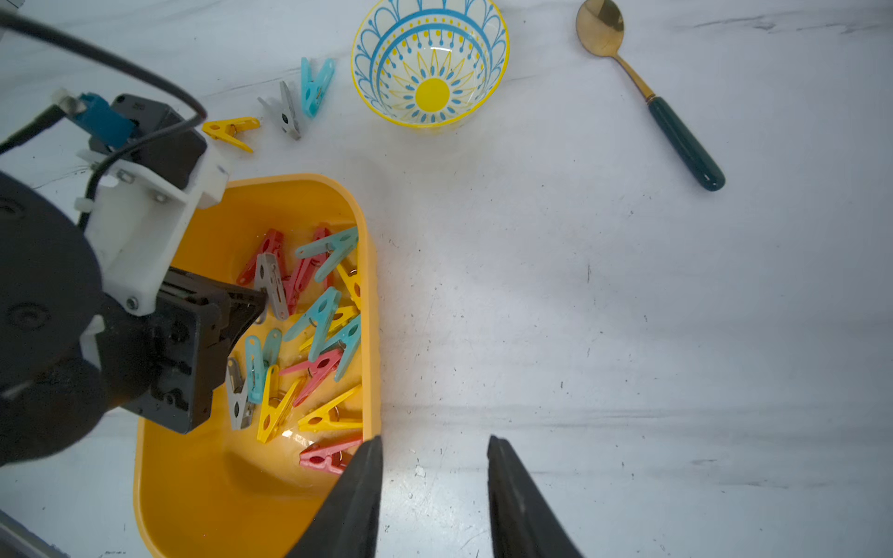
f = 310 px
can u tell if the dozen clothespins at [317, 318] is left or right of gripper
Reply in plain English. The dozen clothespins at [317, 318]? left.
Please tell me the depth of the dozen clothespins at [317, 318] as seen from the camera. Answer in cm. Reply in plain English. It's 25.0 centimetres away.
